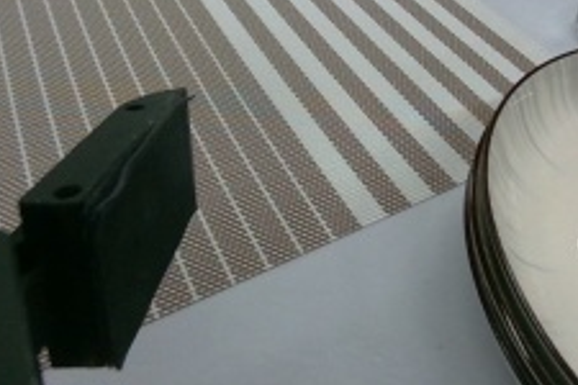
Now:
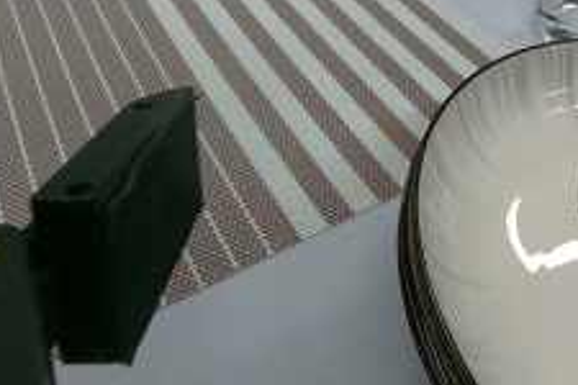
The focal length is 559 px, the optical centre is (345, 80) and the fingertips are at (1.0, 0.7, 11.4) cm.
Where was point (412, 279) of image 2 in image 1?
[487, 258]
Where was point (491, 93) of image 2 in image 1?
[547, 92]
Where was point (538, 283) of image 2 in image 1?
out of view
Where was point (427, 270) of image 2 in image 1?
[502, 253]
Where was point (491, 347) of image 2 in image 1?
[563, 326]
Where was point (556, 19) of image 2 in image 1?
out of view
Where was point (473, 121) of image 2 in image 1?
[531, 118]
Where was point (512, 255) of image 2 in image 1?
[574, 246]
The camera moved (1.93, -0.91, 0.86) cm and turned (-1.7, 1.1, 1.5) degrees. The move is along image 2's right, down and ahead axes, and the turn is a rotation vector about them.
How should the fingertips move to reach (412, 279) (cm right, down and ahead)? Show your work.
Same point in image 1: (487, 258)
Lens distortion: small
Corrected for the turn = (487, 258) rotated by (1.7, -1.1, -1.5) degrees = (479, 236)
Shift in x = 479 - 412 = 67 px
Pixels from centre = 479 - 345 = 134 px
Depth = (focal length * move right - pixels from centre * move ahead) / shift = (559 * 1.93 - 134 * 0.86) / 67 = (1078.87 - 115.24) / 67 = 963.63 / 67 = 14.4 cm
Right of the camera = (x - centre x) * depth / focal length = (412 - 345) * 14.4 / 559 = 1.7 cm
Down from the camera = (y - centre y) * depth / focal length = (279 - 80) * 14.4 / 559 = 5.1 cm
Offset = (right, down, depth) - fingertips = (1.7, 5.1, 14.4) - (1.0, 0.7, 11.4) = (0.7, 4.4, 3.0) cm
Is that point where the fingertips would close? no
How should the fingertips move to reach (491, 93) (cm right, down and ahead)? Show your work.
Same point in image 1: (547, 92)
Lens distortion: small
Corrected for the turn = (547, 92) rotated by (1.7, -1.1, -1.5) degrees = (535, 70)
Shift in x = 535 - 491 = 44 px
Pixels from centre = 535 - 345 = 190 px
Depth = (focal length * move right - pixels from centre * move ahead) / shift = (559 * 1.93 - 190 * 0.86) / 44 = (1078.87 - 163.4) / 44 = 915.47 / 44 = 20.8 cm
Right of the camera = (x - centre x) * depth / focal length = (491 - 345) * 20.8 / 559 = 5.4 cm
Down from the camera = (y - centre y) * depth / focal length = (93 - 80) * 20.8 / 559 = 0.5 cm
Offset = (right, down, depth) - fingertips = (5.4, 0.5, 20.8) - (1.0, 0.7, 11.4) = (4.4, -0.2, 9.4) cm
Is that point where the fingertips would close? no
